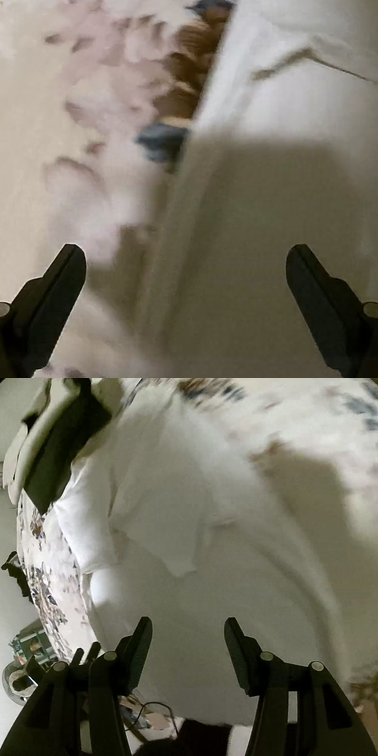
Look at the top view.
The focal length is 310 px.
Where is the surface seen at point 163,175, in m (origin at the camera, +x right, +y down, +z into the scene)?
(-0.014, -0.008, 0.168)

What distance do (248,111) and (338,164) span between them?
0.195 feet

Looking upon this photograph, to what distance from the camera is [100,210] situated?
0.547 feet

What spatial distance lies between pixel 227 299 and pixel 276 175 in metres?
0.071

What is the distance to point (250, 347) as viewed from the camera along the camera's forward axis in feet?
0.484

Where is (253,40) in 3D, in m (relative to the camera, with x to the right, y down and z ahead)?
(0.041, -0.091, 0.172)

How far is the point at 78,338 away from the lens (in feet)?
0.507

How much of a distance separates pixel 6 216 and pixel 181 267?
0.375 ft

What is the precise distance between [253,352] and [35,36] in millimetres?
261

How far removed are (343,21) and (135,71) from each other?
5.97 inches

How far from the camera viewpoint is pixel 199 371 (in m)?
0.147

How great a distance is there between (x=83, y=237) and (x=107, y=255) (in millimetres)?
17

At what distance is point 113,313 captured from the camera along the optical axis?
156mm

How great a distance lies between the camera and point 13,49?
0.194 m

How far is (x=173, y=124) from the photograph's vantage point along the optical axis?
0.172 metres

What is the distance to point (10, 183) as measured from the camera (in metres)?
0.173

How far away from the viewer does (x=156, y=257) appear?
159 millimetres

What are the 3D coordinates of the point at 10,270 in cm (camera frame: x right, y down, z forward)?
(-11.0, 5.3, 16.3)
